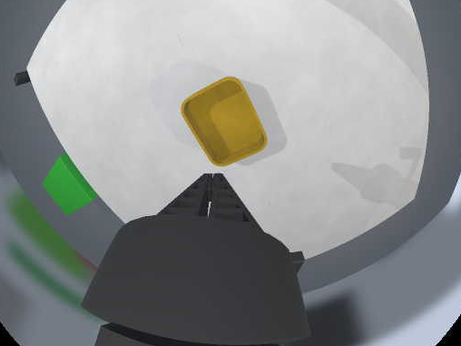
Give the lateral move that would center the gripper on the tray at x=224, y=122. (Unit: meters) Format: JSON Count right as positive.
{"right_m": 0.005}

Looking at this frame, how far are the fingertips from point x=92, y=54, in meters? Format: JSON
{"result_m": 0.311}

side-to-side offset of point x=250, y=47 from fingertips
(Unit: meters) Format: JSON Count right as positive.
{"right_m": 0.042}

Suppose you drive the end effector forward by 0.08 m. Would you still come up short of the tray at x=224, y=122? Format: JSON
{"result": true}

Project the fingertip-to-point x=250, y=47 vector onto the approach axis: how long is it, in meters? Format: JSON
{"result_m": 0.145}

